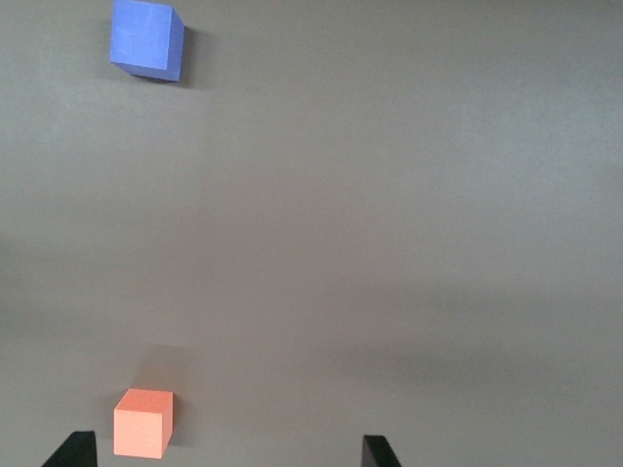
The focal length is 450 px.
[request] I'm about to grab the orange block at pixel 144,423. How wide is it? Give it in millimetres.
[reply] It's about 74 mm across.
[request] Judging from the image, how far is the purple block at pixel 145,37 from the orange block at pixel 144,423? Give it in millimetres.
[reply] My estimate is 430 mm.
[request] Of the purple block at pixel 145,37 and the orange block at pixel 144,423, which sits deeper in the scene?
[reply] The orange block sits farther back.
